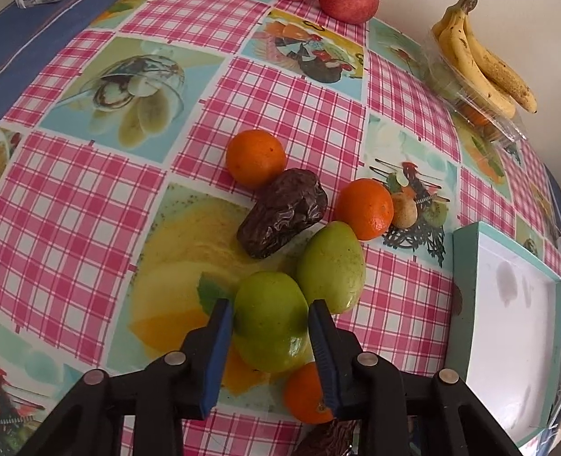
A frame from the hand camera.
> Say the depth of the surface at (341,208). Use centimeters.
The surface at (341,208) lies at roughly 16.5 centimeters from the camera.
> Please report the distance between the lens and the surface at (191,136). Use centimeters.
In this image, the depth of the surface at (191,136) is roughly 16.9 centimeters.
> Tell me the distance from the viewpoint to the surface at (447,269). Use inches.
The surface at (447,269) has a depth from the camera of 8.0 inches.
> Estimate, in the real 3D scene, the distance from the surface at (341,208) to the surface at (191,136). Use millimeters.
distance from the surface at (341,208) to the surface at (191,136) is roughly 108 millimeters
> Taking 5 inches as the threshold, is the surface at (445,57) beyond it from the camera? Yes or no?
Yes.
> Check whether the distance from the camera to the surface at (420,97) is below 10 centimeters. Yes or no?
No.
